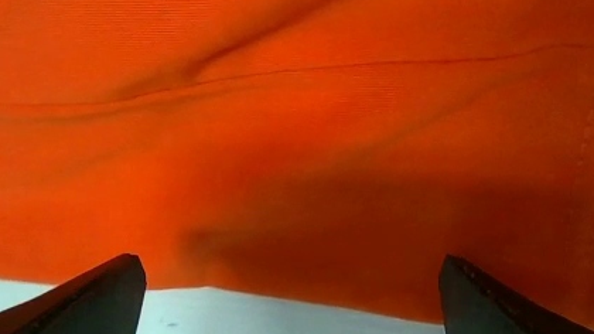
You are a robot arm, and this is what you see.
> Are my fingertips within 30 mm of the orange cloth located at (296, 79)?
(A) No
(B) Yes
(A) No
